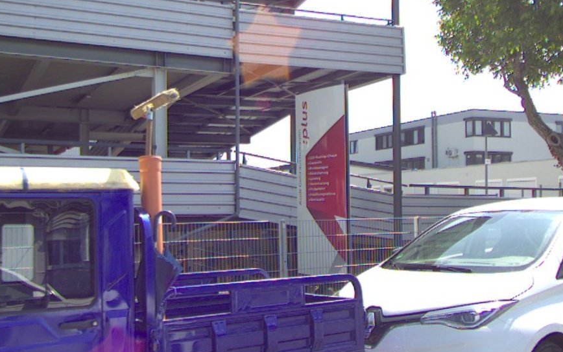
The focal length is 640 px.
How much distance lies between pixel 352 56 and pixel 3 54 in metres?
7.47

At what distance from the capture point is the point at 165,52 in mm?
12590

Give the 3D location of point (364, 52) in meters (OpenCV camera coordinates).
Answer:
(1.85, -2.70, 14.83)

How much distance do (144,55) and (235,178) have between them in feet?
9.90

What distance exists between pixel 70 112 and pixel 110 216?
1750cm

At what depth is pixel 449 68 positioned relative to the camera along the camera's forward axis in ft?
68.2

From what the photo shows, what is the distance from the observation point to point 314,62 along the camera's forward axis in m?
14.2

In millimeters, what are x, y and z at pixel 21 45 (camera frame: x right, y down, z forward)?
(-4812, -2331, 11411)

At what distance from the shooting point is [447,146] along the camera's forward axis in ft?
234

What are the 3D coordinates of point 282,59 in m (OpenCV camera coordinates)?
(-0.02, -2.39, 13.81)

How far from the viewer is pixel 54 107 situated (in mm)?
19206

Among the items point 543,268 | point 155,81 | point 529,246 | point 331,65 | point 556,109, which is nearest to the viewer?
point 543,268

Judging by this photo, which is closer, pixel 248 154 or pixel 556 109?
pixel 248 154

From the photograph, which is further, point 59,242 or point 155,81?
point 155,81

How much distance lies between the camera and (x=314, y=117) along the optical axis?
929cm

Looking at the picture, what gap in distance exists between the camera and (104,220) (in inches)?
120

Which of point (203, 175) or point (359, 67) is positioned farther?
point (359, 67)

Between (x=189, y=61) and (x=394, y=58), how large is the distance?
5.03 meters

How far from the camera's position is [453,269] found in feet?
15.9

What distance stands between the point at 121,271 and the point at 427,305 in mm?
2134

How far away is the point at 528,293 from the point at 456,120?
6915 cm

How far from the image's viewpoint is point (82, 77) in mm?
14787

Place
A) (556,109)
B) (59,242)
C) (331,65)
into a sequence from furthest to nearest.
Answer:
(556,109) > (331,65) > (59,242)
